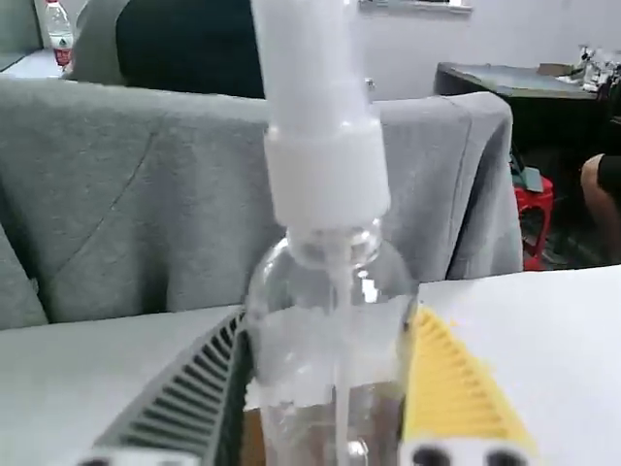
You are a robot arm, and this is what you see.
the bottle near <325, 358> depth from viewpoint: 0.102m
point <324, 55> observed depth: 0.083m
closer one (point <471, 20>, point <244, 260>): point <244, 260>
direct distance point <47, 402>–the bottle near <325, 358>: 0.326m
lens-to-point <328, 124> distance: 0.086m
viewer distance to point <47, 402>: 0.335m
